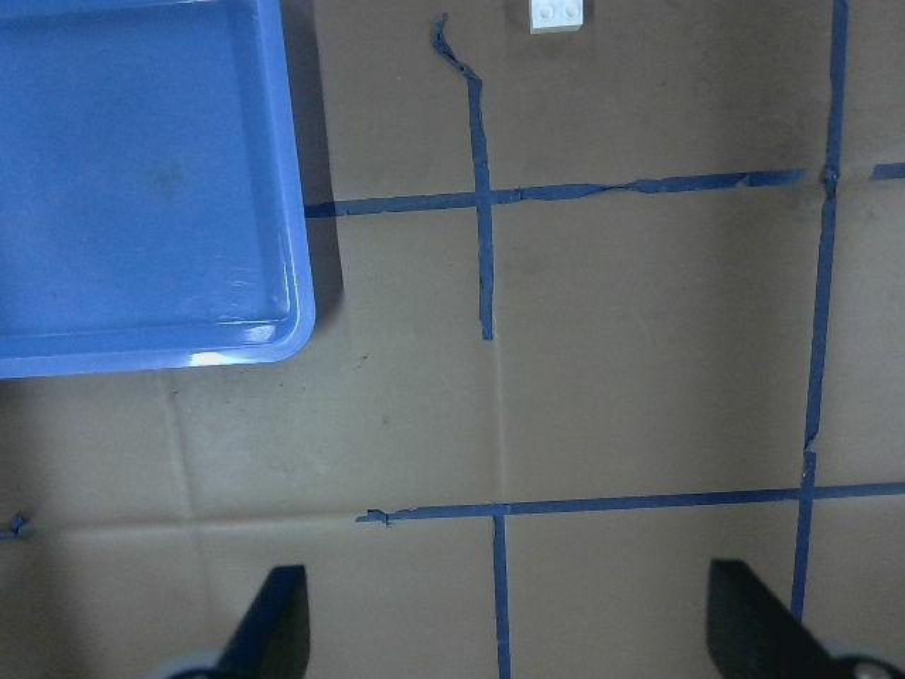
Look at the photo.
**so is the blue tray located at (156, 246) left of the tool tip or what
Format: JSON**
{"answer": true}

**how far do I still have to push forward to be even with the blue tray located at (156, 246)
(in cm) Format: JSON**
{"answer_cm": 32.3}

